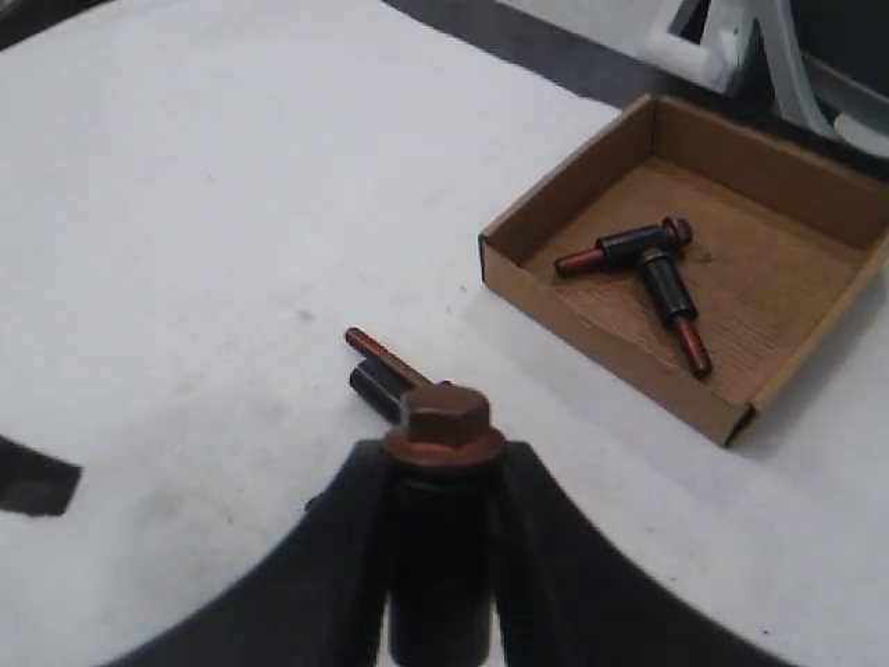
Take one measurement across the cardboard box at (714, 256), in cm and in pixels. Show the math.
Actual size ≈ 15.5 cm
Opposite edges: (571, 156), (825, 333)
Size in pixels = √((825 - 571)² + (333 - 156)²) = 310 px
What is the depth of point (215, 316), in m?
0.38
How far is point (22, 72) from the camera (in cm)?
55.0
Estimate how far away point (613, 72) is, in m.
0.49
